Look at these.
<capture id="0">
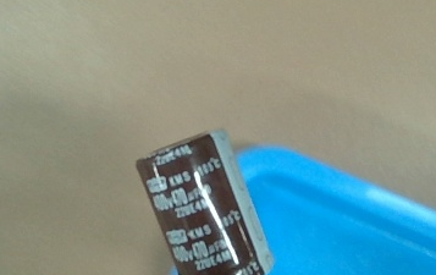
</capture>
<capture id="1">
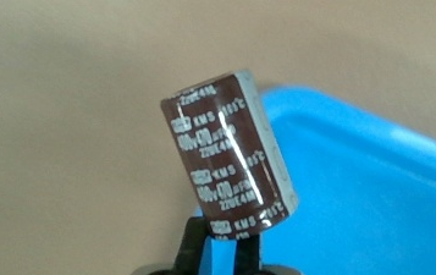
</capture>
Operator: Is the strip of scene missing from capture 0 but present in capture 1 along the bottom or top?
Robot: bottom
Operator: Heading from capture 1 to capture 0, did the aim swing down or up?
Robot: up
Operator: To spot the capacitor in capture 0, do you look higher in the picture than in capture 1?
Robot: no
